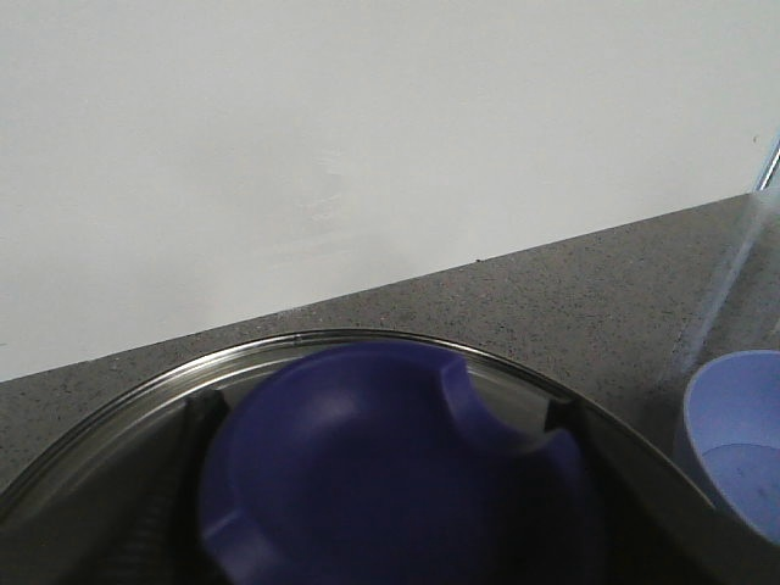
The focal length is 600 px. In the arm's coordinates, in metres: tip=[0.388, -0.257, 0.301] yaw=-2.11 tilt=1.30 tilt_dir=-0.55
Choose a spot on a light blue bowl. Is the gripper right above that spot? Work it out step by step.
Light blue bowl: at (726, 441)
Where the gripper would land: (388, 439)
Error right in the picture ~ 0.206 m
Error up in the picture ~ 0.143 m
Picture right, in the arm's axes = (cos(yaw), sin(yaw)) = (cos(-2.11), sin(-2.11)) = (-0.513, -0.858)
Picture up, in the arm's axes = (-sin(yaw), cos(yaw)) = (0.858, -0.513)
Move = error right * picture right + error up * picture up = 0.206 * (-0.513, -0.858) + 0.143 * (0.858, -0.513) = (0.017, -0.250) m
Goal = tip + move = (0.388, -0.257) + (0.017, -0.250) = (0.405, -0.507) m
Length of the move = sqrt(0.017**2 + (-0.250)**2) = 0.251 m
Lined up (within 0.02 m)? 0.251 >= 0.02, so no
